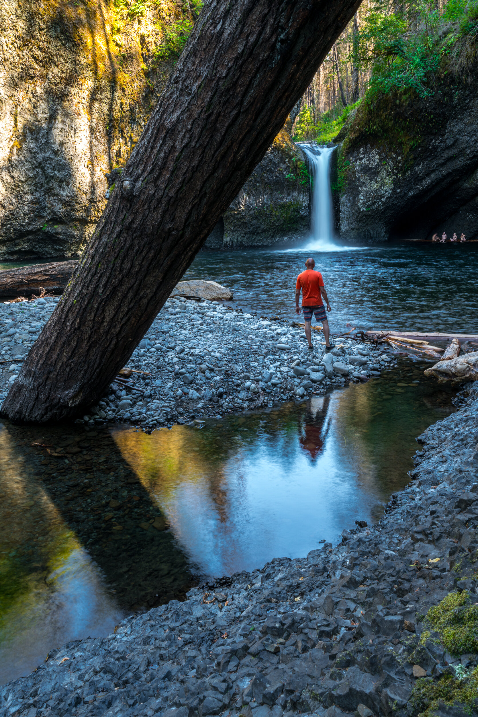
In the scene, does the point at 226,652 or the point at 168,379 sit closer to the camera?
the point at 226,652

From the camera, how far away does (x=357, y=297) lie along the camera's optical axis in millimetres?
10875

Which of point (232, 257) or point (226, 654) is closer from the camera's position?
point (226, 654)

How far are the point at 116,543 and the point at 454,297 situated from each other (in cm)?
968

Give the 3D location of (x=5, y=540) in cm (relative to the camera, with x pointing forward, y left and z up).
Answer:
(309, 165, -128)

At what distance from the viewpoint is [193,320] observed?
7.52 metres

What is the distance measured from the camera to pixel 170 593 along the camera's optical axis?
2.66m

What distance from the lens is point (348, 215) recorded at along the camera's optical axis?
22.5 m

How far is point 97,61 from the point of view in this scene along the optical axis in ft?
57.8

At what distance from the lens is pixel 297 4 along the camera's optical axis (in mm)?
2186

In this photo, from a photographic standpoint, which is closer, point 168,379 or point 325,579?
point 325,579

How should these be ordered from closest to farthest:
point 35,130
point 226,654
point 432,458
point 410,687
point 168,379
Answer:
point 410,687, point 226,654, point 432,458, point 168,379, point 35,130

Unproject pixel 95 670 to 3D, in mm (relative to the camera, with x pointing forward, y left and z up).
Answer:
(1849, 604, -1315)

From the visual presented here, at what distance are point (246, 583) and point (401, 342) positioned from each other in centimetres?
576

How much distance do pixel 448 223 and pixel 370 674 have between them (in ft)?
78.4

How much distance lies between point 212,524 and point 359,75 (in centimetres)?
3626

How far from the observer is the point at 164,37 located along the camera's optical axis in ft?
63.6

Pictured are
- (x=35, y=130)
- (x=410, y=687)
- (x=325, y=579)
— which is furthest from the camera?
(x=35, y=130)

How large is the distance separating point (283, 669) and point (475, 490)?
142cm

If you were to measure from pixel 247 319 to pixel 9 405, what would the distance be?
445 centimetres

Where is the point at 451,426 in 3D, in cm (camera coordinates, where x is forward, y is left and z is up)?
(433, -210, -67)

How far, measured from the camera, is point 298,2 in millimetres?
2178

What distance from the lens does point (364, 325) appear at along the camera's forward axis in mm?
8664
